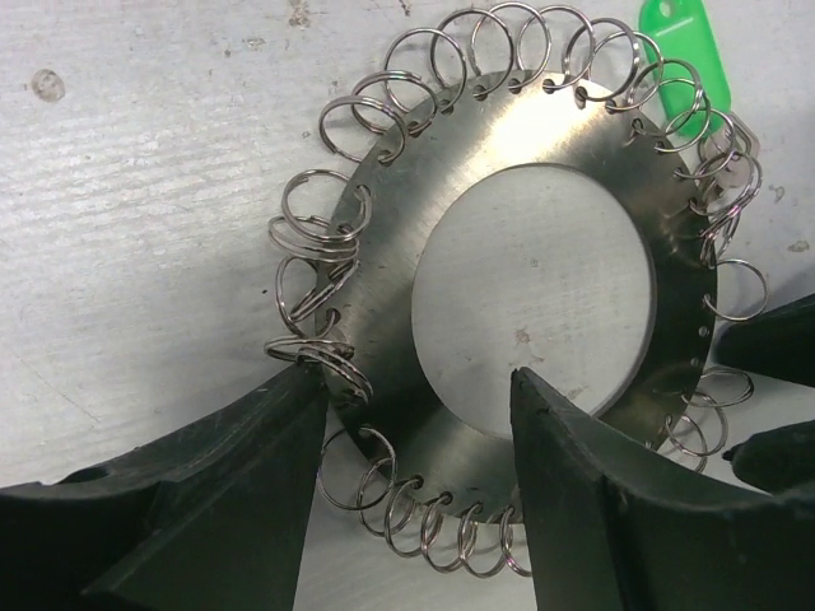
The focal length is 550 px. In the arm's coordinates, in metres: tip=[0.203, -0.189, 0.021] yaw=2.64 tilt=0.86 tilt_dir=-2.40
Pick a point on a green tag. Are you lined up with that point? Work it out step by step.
Green tag: at (688, 45)
Where the gripper would land if it went straight down: (402, 368)
Gap right in the picture ≈ 0.094 m
Gap up in the picture ≈ 0.102 m
Picture right, in the arm's axes = (cos(yaw), sin(yaw)) = (cos(2.64), sin(2.64)) = (-0.877, 0.481)
Picture up, in the arm's axes = (-sin(yaw), cos(yaw)) = (-0.481, -0.877)
Move = gap right × picture right + gap up × picture up = 0.094 × (-0.877, 0.481) + 0.102 × (-0.481, -0.877) = (-0.132, -0.044) m
Goal = tip + move = (0.203, -0.189) + (-0.132, -0.044) = (0.071, -0.233) m
Distance to move = √((-0.132)² + (-0.044)²) = 0.139 m
Lined up (within 0.02 m)? 0.139 ≥ 0.02, so no
